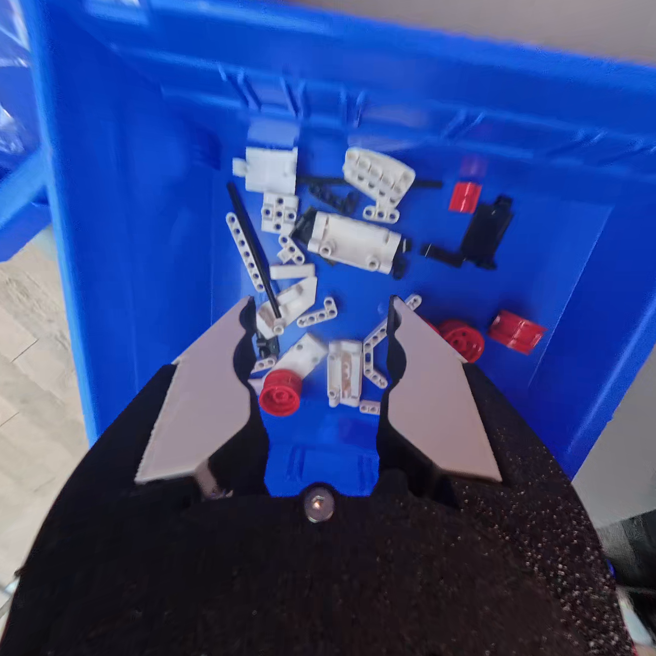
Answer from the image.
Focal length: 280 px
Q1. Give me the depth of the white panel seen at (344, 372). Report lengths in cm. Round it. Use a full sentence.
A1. The z-distance from the camera to the white panel seen at (344, 372) is 22 centimetres.

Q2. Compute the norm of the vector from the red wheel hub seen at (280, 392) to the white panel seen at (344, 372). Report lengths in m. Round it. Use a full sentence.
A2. The vector from the red wheel hub seen at (280, 392) to the white panel seen at (344, 372) has a length of 0.05 metres.

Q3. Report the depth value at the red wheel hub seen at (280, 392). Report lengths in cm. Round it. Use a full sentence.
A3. The estimated depth of the red wheel hub seen at (280, 392) from the camera is 21 centimetres.

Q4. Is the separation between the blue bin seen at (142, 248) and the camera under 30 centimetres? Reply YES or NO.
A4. YES

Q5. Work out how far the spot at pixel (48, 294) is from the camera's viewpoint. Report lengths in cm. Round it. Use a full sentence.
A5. The distance from the camera to the spot at pixel (48, 294) is 89 centimetres.

